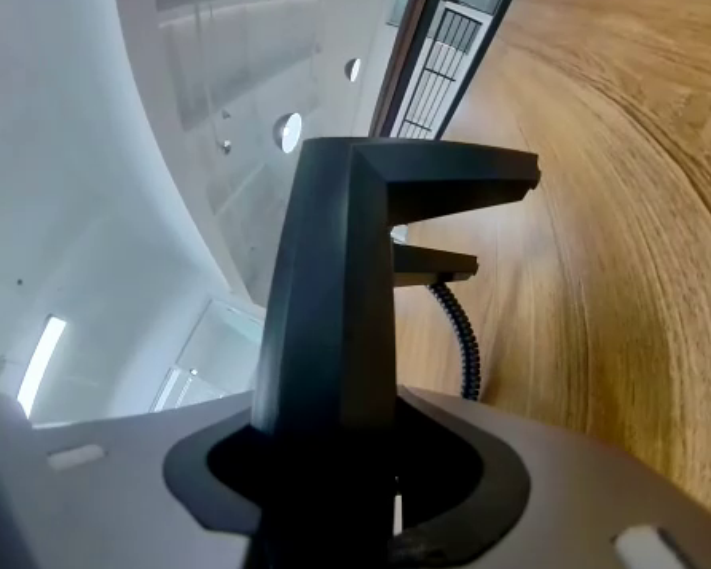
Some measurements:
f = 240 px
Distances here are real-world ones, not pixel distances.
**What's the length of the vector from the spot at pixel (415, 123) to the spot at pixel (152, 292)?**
about 7.24 m

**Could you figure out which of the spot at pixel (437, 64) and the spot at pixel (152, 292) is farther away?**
the spot at pixel (437, 64)

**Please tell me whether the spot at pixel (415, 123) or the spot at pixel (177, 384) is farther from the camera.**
the spot at pixel (415, 123)

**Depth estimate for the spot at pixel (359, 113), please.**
about 6.13 m

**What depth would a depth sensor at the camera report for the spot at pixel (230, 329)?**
about 3.39 m

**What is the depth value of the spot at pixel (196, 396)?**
about 2.89 m

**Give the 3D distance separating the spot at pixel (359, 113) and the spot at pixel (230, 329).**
about 6.65 m

